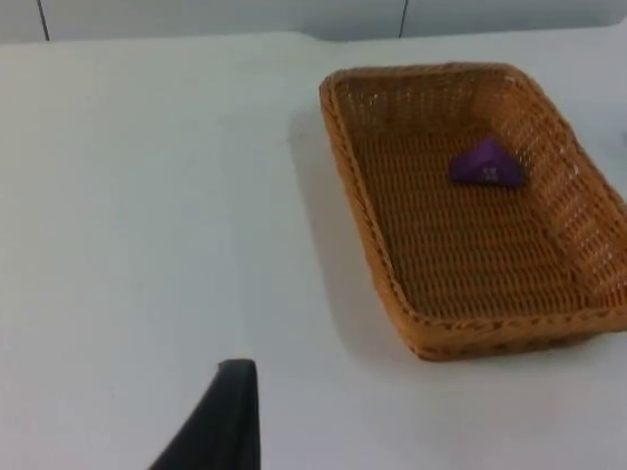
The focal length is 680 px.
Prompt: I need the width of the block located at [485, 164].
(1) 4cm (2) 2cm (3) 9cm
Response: (1) 4cm

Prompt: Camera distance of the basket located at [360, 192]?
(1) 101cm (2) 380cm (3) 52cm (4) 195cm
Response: (3) 52cm

